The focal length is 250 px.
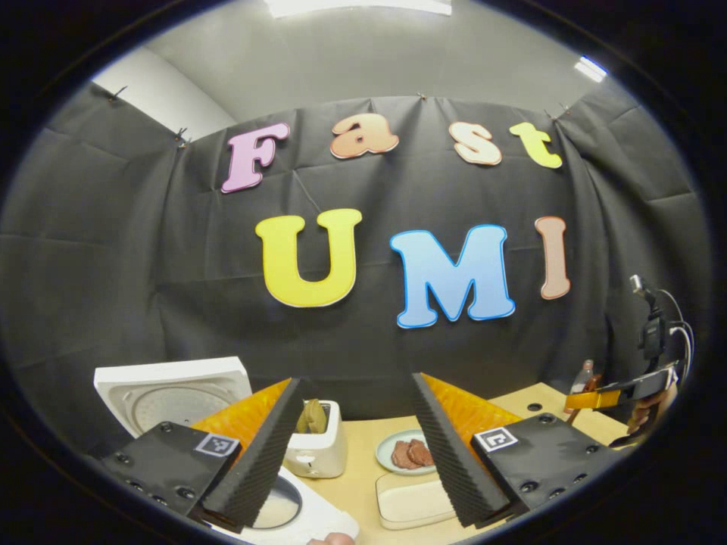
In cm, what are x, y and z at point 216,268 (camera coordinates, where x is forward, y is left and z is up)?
(74.3, 52.0, 1.9)

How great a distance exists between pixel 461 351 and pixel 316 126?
106.8cm

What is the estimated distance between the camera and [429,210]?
70.4cm

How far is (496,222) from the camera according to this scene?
0.663 m

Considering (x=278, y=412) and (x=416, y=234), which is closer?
(x=278, y=412)

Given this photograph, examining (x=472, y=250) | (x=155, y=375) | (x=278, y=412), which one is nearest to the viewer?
(x=278, y=412)

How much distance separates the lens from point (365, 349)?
701 mm

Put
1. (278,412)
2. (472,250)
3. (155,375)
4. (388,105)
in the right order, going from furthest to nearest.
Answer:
(388,105), (472,250), (155,375), (278,412)

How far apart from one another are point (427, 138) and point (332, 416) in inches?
40.14

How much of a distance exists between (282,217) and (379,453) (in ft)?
2.882

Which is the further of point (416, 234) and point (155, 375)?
point (416, 234)

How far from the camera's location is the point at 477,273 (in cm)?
66.2

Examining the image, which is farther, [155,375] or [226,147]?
[226,147]

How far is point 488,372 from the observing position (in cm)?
65.9

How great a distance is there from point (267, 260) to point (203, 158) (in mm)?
680

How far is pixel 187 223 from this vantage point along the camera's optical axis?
0.764 m

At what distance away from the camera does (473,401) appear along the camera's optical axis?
0.100 meters

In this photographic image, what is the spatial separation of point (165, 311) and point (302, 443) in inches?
30.64

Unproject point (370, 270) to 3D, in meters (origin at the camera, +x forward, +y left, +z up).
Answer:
(0.713, -0.021, 0.006)

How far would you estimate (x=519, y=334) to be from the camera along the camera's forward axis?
63.8cm

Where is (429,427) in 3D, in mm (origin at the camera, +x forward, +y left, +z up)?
(95, -35, -88)

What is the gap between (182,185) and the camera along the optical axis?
784mm

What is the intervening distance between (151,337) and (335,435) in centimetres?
79.2
